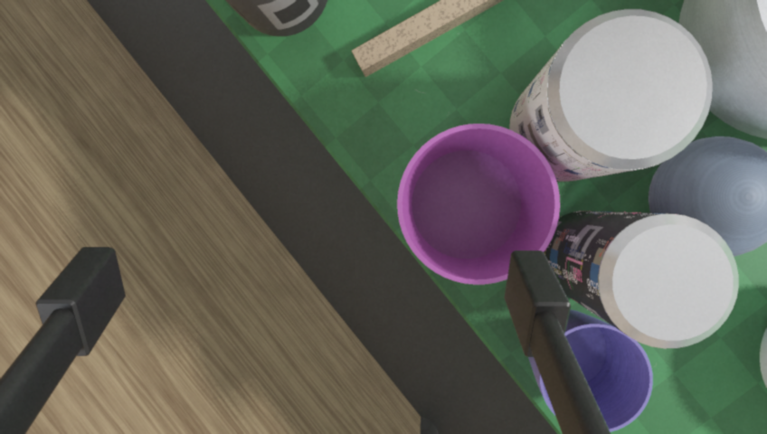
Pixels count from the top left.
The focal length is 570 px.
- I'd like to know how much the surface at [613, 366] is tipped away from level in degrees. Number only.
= 86
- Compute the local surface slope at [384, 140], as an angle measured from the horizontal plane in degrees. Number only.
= 0
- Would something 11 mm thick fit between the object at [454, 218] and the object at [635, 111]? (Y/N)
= N.
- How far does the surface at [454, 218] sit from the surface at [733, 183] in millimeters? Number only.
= 149
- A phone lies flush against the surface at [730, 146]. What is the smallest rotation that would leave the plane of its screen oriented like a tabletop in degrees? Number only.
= 53
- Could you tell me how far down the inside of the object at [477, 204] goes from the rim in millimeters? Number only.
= 88
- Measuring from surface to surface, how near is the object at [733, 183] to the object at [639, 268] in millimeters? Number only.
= 12
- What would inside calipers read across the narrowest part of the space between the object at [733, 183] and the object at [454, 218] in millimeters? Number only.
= 65
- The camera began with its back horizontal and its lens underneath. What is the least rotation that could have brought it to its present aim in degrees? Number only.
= 5
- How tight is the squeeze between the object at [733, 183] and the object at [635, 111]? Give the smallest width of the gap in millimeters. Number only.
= 21
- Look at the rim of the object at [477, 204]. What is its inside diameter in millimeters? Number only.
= 70
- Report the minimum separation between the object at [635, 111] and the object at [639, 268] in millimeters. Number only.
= 19
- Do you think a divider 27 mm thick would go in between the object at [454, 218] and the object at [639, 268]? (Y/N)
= N.
